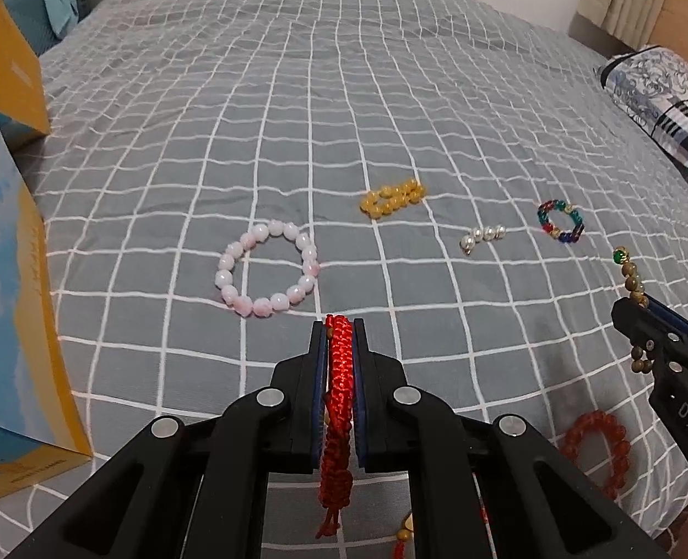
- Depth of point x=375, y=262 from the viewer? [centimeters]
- 24.3 cm
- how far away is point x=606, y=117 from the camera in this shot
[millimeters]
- 583 mm
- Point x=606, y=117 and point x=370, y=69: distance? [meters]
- 0.628 m
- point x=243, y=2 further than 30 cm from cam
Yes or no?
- Yes
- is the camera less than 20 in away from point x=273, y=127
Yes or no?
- Yes
